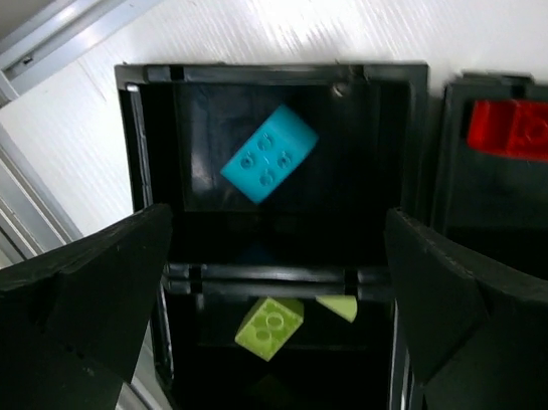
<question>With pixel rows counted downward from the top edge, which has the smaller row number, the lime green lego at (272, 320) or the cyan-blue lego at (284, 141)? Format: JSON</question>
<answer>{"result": "the cyan-blue lego"}</answer>
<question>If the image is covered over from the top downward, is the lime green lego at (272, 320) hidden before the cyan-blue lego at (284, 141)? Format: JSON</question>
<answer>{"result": "no"}</answer>
